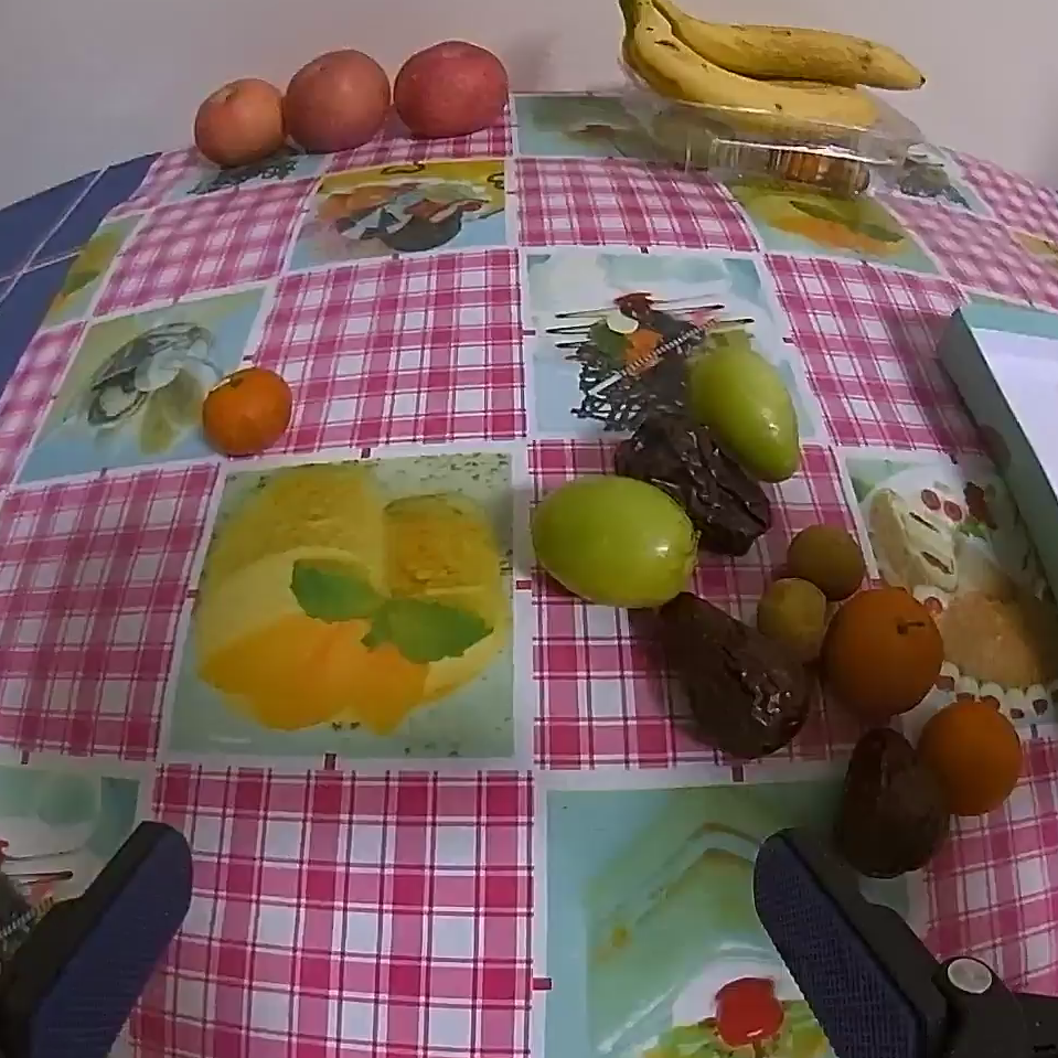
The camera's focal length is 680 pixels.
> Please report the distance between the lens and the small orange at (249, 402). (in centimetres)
I'd say 23.8 centimetres.
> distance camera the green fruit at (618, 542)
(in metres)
Somewhere near 0.189 metres.
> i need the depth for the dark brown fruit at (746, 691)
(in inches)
Somewhere near 6.7 inches.
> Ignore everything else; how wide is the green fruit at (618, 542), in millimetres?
Best guess: 50 millimetres.
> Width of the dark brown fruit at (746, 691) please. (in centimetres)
Somewhere near 3.1 centimetres.
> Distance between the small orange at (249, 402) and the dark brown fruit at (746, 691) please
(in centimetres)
Somewhere around 19.9 centimetres.
